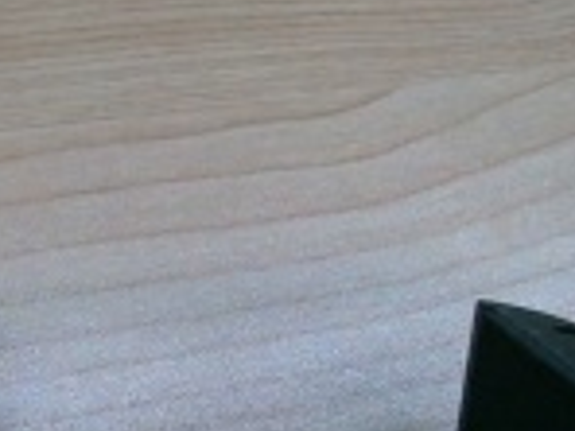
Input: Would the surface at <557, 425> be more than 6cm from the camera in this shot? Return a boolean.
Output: true
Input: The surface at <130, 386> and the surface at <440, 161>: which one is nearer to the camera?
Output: the surface at <130, 386>
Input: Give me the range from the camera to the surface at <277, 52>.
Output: 15.1cm
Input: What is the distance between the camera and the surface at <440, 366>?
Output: 12.2cm
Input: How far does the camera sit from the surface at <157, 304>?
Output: 12.0cm
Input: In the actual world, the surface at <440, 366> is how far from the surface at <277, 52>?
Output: 6.2cm
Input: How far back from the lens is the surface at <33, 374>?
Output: 11.0cm
